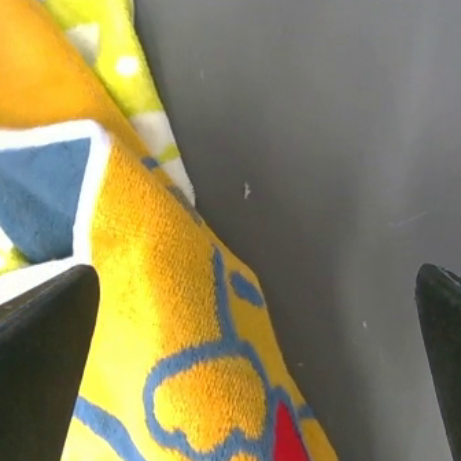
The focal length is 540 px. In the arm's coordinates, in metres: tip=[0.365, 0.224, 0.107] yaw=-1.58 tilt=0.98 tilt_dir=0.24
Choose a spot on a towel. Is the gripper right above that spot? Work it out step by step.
Towel: pixel (195, 431)
Where the gripper would land: (330, 262)
Error right in the image ≈ -0.028 m
Error up in the image ≈ -0.052 m
Image right, in the arm's axes = (cos(yaw), sin(yaw)) = (cos(-1.58), sin(-1.58)) = (-0.009, -1.000)
Image up, in the arm's axes = (-sin(yaw), cos(yaw)) = (1.000, -0.009)
Move = error right * image right + error up * image up = -0.028 * (-0.009, -1.000) + (-0.052) * (1.000, -0.009) = (-0.052, 0.028) m
Target = tip + move = (0.365, 0.224) + (-0.052, 0.028) = (0.313, 0.252) m
Distance to move = sqrt((-0.052)^2 + 0.028^2) = 0.059 m
Lined up (within 0.02 m)? 0.059 >= 0.02, so no
